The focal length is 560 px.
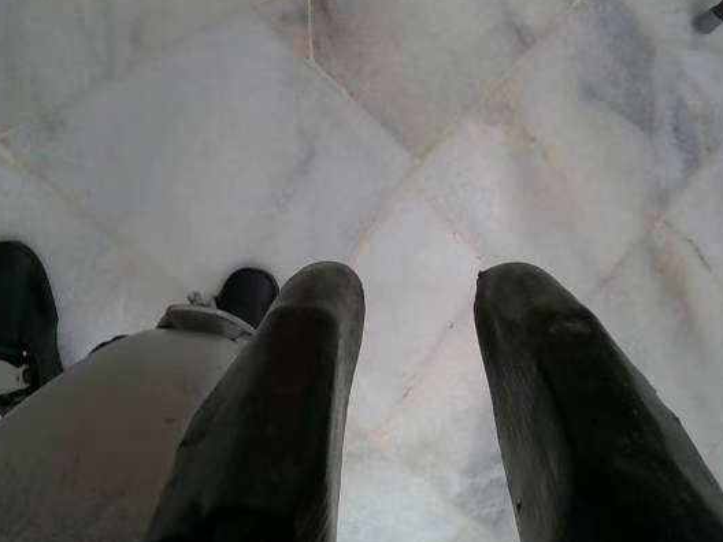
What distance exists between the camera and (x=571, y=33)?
0.676 m

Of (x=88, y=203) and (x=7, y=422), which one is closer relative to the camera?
(x=7, y=422)

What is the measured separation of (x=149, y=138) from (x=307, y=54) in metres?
0.201

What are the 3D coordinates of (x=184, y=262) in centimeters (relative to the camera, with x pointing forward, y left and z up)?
(62.8, 19.9, 1.1)

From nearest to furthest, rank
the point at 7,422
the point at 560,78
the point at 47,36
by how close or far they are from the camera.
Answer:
1. the point at 7,422
2. the point at 47,36
3. the point at 560,78

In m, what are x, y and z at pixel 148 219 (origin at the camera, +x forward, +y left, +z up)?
(0.619, 0.236, 0.058)

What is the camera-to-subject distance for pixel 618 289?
0.715m

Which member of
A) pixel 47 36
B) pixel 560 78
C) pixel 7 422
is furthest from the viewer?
pixel 560 78

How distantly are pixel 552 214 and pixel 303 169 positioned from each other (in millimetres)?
317

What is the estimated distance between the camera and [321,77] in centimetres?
63.3

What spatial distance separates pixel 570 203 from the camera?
2.276 ft

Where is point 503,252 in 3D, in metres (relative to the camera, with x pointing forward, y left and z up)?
(0.682, -0.176, 0.023)

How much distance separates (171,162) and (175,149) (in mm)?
15

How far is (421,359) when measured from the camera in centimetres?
67.8

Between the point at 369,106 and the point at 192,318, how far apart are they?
1.541ft

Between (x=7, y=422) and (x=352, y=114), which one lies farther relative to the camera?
(x=352, y=114)

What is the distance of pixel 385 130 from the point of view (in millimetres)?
649

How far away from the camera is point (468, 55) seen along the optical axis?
0.658 m

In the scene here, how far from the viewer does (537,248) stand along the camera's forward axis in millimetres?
691

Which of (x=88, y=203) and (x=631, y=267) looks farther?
(x=631, y=267)

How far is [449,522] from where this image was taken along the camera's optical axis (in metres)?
0.699

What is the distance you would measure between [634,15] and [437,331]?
1.581 feet

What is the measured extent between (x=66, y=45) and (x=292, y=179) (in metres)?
0.279
